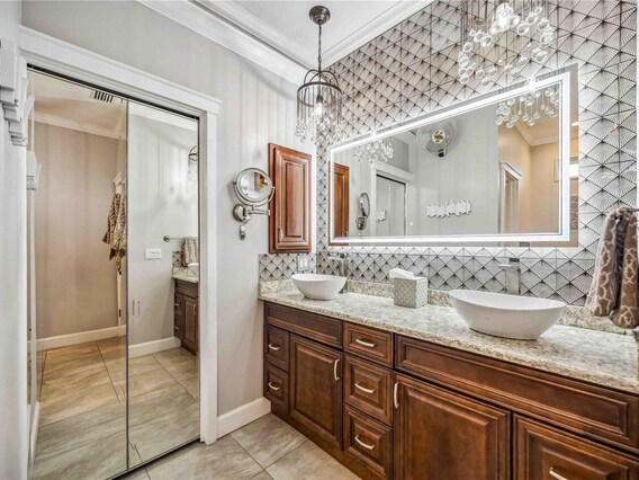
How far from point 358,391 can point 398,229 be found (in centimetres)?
110

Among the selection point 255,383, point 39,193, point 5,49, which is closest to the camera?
point 5,49

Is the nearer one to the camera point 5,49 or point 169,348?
point 5,49

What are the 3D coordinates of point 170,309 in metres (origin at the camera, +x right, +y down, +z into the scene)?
(-0.95, 0.44, 1.91)

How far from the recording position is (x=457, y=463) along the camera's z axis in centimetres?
117

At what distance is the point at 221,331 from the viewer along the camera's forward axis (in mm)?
2042

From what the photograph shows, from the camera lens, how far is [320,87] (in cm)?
206

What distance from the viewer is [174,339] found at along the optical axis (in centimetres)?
193

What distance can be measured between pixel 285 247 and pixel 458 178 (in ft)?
4.47

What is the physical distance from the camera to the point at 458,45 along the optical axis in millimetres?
1754

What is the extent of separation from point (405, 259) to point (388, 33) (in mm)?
1664

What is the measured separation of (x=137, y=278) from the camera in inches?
70.0

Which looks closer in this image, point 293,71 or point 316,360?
point 316,360

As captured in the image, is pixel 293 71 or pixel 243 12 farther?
pixel 293 71

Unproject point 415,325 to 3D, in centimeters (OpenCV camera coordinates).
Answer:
(47, 41, 138)

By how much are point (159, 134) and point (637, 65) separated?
2419mm

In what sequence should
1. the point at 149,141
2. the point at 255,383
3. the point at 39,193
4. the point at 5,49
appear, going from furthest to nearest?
the point at 255,383 > the point at 149,141 > the point at 39,193 > the point at 5,49

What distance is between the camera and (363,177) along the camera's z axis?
2333mm

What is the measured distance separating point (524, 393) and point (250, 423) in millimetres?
1860

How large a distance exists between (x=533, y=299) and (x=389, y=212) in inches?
41.4

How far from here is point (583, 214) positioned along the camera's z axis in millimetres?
1319

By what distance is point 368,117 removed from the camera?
229 cm

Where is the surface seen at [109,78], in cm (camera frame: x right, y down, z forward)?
(-108, -84, 157)
